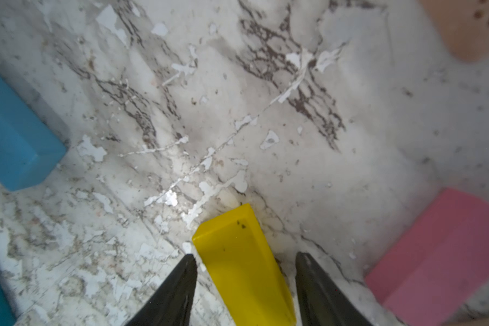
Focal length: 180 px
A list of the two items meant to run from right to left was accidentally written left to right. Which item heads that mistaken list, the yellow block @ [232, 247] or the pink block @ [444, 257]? The yellow block.
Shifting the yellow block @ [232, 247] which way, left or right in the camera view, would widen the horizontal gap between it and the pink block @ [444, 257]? Left.
